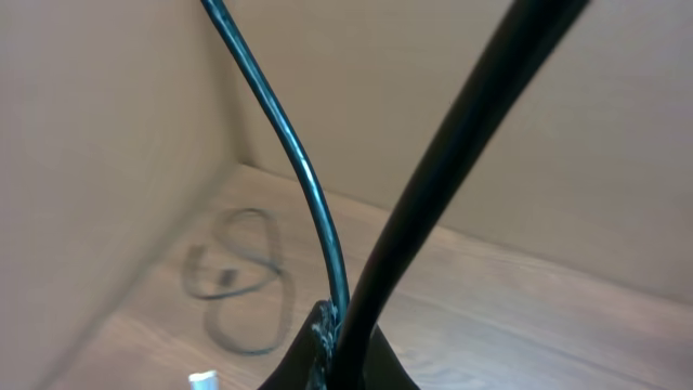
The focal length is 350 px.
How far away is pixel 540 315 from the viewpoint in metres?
0.583

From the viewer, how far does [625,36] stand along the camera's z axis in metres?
0.382

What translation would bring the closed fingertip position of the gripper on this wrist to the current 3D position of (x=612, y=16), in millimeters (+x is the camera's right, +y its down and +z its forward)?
(286, -226, 279)

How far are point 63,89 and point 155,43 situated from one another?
0.160 meters

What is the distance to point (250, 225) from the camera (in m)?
0.705

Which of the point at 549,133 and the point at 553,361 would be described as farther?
the point at 553,361

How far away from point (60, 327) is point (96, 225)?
0.513 feet

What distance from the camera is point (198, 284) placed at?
620mm

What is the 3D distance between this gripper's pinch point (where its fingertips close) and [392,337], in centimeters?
50.8

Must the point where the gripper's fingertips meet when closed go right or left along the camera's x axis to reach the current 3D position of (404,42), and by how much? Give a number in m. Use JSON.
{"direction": "right", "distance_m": 0.079}

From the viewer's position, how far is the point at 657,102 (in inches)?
16.24

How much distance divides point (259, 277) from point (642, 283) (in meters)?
0.672

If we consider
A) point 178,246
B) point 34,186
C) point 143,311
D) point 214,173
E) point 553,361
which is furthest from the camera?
point 214,173

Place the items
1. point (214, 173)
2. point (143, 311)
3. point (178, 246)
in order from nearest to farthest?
point (143, 311) → point (178, 246) → point (214, 173)

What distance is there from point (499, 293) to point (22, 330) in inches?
28.12

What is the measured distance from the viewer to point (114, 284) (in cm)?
59.0

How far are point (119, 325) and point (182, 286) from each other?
108 millimetres

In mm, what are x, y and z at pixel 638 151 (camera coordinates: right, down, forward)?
(384, -59, 460)

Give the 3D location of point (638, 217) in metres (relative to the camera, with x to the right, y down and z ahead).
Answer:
(0.438, 0.032, 0.525)

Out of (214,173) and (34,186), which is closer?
(34,186)

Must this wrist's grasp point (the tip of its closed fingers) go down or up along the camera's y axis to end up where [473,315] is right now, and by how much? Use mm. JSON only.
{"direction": "down", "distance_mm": 166}

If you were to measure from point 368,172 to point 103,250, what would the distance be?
46.7 centimetres

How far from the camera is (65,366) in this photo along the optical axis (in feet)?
1.738

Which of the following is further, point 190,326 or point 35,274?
point 190,326

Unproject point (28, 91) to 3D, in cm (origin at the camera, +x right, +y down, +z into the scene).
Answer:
(-37.1, -12.1, 40.5)

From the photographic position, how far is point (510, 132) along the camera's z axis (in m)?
0.513

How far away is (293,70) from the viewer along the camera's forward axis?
1.945 ft
